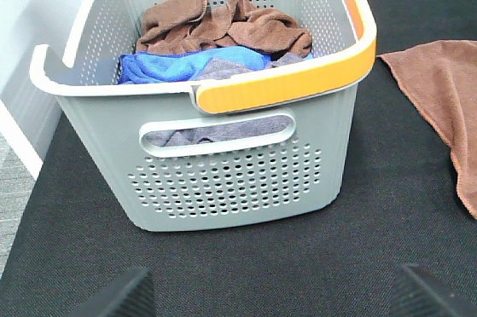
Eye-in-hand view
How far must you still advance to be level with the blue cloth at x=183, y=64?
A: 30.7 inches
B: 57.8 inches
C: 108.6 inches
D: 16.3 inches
D
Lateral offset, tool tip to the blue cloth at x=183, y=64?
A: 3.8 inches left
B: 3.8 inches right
A
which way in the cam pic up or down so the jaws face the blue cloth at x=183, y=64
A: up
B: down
A
